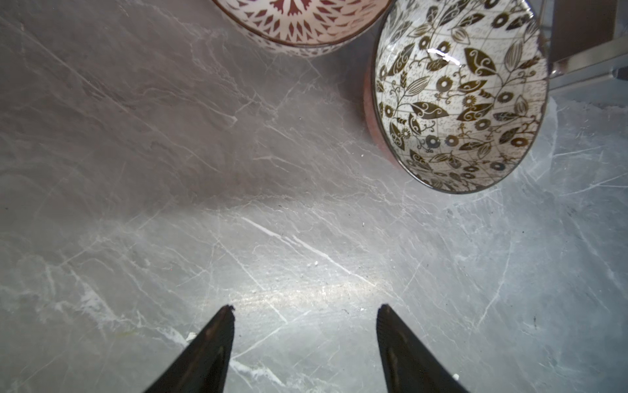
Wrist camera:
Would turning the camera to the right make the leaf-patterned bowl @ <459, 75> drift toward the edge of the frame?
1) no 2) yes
1
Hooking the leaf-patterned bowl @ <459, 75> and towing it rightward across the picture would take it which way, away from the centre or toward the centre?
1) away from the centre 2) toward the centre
1
